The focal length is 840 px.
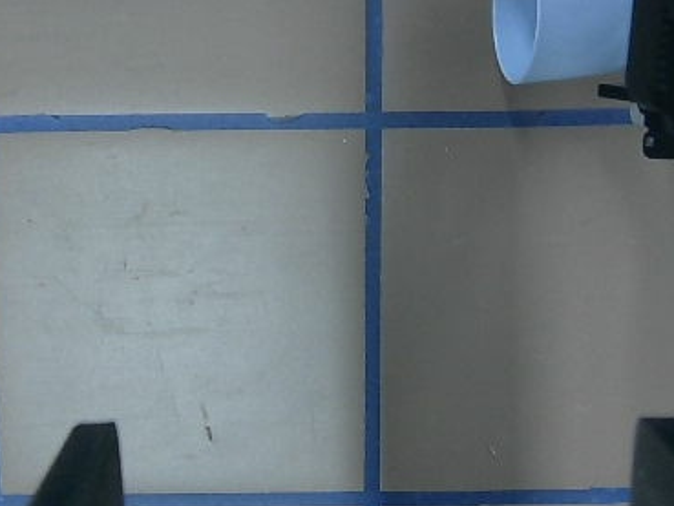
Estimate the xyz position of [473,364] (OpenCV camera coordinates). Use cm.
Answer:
(8.4, 6.8, 52.2)

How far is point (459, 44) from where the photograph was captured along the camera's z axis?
0.500 metres

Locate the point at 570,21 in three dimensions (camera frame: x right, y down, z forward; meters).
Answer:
(0.110, -0.109, 0.399)

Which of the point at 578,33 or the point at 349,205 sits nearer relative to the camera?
the point at 578,33

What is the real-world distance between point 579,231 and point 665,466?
0.400m

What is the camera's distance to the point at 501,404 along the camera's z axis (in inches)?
20.69

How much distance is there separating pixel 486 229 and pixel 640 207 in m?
0.093

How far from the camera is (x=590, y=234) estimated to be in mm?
516

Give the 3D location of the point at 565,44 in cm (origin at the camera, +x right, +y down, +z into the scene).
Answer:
(10.9, -10.0, 40.6)

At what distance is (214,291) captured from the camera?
0.512 meters

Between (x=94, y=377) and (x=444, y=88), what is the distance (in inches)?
10.83

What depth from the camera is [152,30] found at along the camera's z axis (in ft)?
1.614

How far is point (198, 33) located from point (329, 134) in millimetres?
98

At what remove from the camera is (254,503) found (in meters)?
0.528

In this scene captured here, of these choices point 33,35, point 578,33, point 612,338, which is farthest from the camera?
point 612,338

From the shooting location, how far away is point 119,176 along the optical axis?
501mm

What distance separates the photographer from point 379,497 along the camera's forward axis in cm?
53.0

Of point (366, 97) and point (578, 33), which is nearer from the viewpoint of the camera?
point (578, 33)

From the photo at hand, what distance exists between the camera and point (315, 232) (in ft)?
1.672

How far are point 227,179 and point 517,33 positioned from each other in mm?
186

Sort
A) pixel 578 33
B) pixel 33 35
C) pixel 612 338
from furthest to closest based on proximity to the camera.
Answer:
pixel 612 338 > pixel 33 35 > pixel 578 33

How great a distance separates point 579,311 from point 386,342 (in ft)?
0.391
